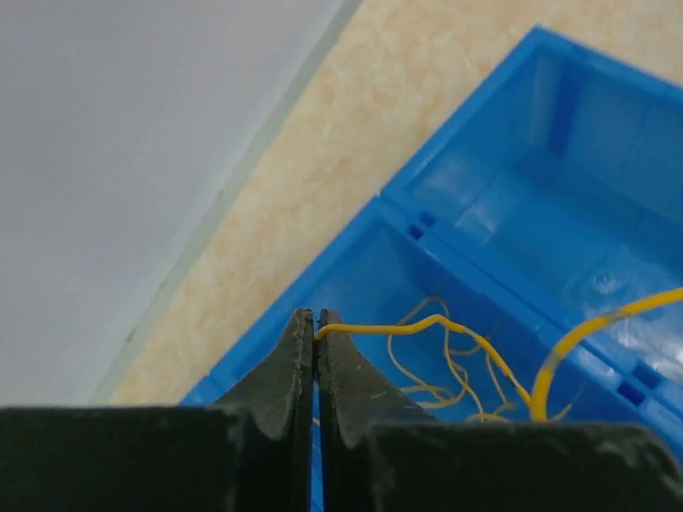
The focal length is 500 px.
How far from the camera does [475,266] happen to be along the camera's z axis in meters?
0.28

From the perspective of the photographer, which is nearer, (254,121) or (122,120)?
(122,120)

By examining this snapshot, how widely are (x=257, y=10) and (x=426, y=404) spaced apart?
0.38 meters

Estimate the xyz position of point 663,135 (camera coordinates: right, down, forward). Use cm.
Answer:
(19.5, -7.3, 30.8)

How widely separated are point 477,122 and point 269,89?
0.27 m

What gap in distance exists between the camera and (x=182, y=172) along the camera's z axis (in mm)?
465

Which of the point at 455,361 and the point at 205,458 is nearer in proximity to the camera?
the point at 205,458

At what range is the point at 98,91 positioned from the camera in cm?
36.4

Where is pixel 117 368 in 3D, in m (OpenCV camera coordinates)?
(-0.215, 0.108, 0.465)

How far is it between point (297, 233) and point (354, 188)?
66 millimetres

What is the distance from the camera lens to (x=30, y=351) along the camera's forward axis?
1.317 feet

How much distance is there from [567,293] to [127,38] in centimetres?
37.7

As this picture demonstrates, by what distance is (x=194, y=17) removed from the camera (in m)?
0.41

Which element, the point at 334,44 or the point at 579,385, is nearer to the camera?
the point at 579,385

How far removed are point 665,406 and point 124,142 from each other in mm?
401

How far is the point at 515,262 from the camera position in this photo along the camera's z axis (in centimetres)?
38.5

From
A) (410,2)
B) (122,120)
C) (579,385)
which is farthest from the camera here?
(410,2)

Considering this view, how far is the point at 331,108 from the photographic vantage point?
0.49 metres

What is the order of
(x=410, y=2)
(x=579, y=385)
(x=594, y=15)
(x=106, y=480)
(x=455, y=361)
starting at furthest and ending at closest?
(x=410, y=2)
(x=594, y=15)
(x=455, y=361)
(x=579, y=385)
(x=106, y=480)

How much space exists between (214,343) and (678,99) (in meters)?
0.37

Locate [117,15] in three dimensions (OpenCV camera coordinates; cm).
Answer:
(-16.4, -17.5, 35.3)

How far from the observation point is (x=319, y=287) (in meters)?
0.31

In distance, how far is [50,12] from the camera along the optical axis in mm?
313
